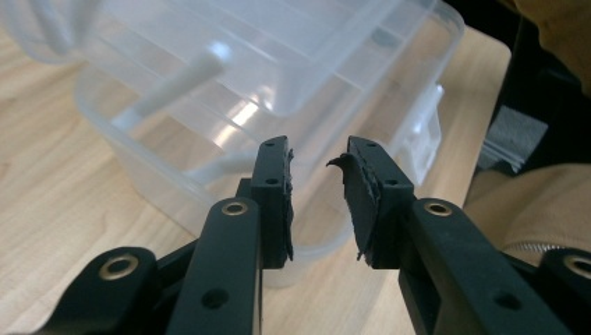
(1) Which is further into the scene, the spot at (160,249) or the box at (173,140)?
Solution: The box at (173,140).
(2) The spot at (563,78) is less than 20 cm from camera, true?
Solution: No.
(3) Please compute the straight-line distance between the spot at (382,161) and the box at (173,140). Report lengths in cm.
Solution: Approximately 24.4 cm.
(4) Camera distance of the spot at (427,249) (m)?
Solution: Approximately 0.066 m.
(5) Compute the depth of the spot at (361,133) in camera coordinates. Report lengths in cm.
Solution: Approximately 33.7 cm.
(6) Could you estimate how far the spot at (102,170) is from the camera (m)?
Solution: Approximately 0.262 m.
